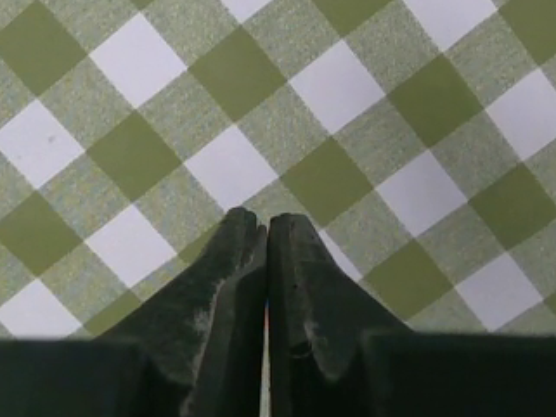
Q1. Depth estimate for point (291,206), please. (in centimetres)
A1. Roughly 25.2 centimetres.

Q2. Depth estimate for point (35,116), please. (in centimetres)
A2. Roughly 23.9 centimetres.

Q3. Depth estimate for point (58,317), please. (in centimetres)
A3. Roughly 26.8 centimetres.

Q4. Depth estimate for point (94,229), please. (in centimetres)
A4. Roughly 25.5 centimetres.

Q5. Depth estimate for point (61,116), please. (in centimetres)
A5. Roughly 23.9 centimetres.

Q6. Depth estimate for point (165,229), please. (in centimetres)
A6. Roughly 25.5 centimetres.

